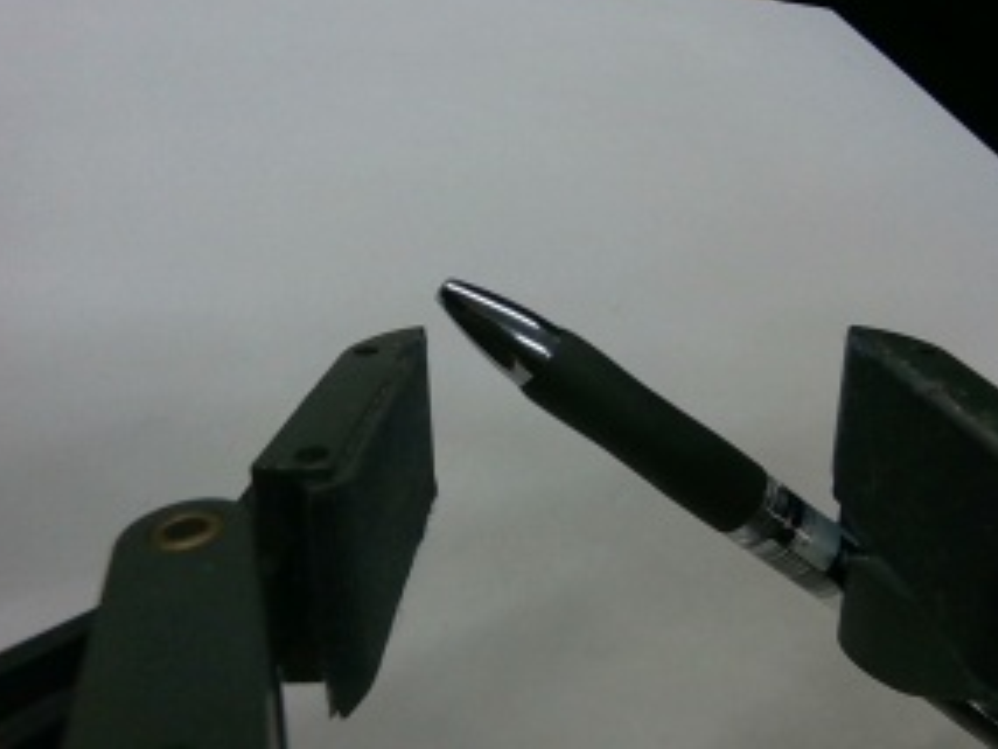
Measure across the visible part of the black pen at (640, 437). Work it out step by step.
True span ~ 1.0 cm
Opposite edges: (624, 461), (665, 404)
Span in the image = sqrt((665 - 624)**2 + (461 - 404)**2) = 70 px
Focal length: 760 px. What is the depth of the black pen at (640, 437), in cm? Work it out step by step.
Depth = focal length * true span / span in the image = 760 * 1.0 / 70 = 10.9 cm
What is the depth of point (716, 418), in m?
0.233
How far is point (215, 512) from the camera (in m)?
0.067
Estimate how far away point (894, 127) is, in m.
0.475
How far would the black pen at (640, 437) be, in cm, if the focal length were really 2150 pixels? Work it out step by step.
Depth = focal length * true span / span in the image = 2150 * 1.0 / 70 = 30.7 cm
